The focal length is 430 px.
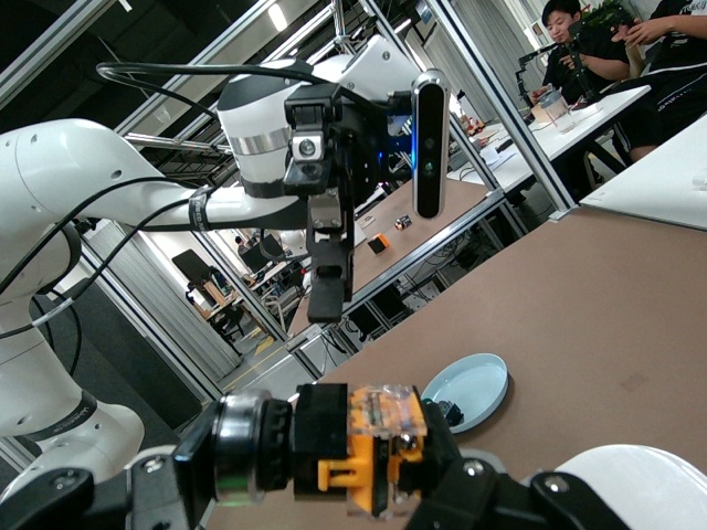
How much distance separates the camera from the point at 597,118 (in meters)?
1.884

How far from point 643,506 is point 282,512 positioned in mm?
734

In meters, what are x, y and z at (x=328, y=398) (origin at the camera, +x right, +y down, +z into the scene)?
(-0.009, 0.043, 0.139)

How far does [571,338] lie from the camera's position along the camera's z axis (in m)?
0.734

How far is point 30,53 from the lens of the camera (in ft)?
3.570

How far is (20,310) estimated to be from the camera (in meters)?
0.513

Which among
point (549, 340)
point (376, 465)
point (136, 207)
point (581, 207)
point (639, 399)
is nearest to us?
point (376, 465)

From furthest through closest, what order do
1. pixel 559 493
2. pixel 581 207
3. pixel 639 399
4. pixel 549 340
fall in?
pixel 581 207 > pixel 549 340 > pixel 639 399 > pixel 559 493

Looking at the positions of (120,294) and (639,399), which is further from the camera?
(120,294)

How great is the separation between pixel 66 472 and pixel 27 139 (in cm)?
42.2

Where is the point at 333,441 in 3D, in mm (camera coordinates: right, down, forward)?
(-7, 51, 125)

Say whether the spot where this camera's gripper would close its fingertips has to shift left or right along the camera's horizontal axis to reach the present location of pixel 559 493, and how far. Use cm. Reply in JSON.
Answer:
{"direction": "right", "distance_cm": 5.8}

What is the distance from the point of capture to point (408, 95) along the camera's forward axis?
0.927ft

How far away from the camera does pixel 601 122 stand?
6.006ft

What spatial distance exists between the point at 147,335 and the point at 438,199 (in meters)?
1.160

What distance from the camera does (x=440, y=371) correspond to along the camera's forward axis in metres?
0.919

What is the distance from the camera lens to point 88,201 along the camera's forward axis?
41.3cm

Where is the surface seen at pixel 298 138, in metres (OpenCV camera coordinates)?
(-0.034, -0.077, 0.257)

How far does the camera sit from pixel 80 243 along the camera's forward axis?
1.772ft

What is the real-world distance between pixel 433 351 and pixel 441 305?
9.04 inches

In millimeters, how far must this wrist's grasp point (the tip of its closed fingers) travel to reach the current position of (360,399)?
30

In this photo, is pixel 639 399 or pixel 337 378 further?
pixel 337 378

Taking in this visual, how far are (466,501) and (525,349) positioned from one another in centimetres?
75.8

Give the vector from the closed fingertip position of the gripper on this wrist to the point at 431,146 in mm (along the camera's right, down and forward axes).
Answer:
(60, -139, 117)

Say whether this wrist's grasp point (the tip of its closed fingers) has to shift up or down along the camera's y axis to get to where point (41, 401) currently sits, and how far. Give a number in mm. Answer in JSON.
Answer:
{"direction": "down", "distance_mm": 115}

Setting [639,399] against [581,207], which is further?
[581,207]

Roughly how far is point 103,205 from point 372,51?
12.02 inches
